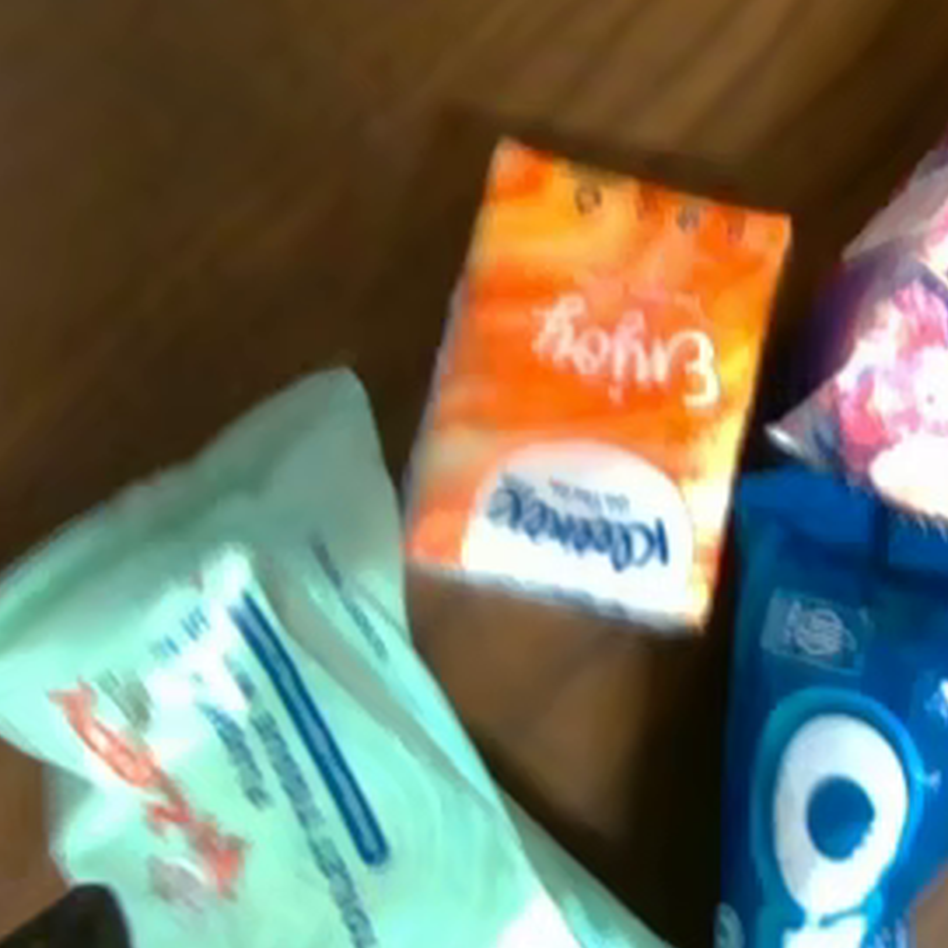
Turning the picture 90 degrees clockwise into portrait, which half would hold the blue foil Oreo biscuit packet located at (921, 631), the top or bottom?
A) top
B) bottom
B
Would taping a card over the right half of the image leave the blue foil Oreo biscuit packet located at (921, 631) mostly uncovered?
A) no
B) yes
A
